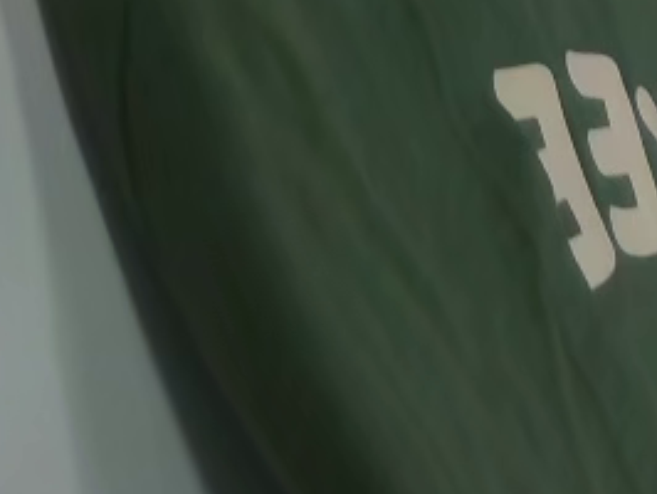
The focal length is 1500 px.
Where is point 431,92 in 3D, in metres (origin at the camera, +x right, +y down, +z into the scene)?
(0.021, -0.032, 0.312)

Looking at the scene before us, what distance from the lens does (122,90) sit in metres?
0.239

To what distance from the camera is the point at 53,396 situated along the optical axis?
216 millimetres

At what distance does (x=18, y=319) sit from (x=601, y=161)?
19.9cm

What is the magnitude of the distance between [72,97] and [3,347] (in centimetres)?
4.5

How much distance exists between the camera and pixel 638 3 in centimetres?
42.4

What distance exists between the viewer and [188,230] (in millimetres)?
240

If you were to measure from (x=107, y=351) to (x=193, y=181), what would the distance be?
0.032m

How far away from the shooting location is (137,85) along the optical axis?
23.9 cm

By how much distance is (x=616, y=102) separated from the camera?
1.293 feet

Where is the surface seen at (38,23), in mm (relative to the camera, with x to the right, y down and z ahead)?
(-45, -34, 235)

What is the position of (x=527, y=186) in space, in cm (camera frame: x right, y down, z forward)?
(4.3, -1.3, 32.9)

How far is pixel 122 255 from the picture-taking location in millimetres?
235

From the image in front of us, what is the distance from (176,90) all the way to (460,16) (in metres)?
0.109

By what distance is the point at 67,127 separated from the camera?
0.233m

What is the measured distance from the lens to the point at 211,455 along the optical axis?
0.782 feet
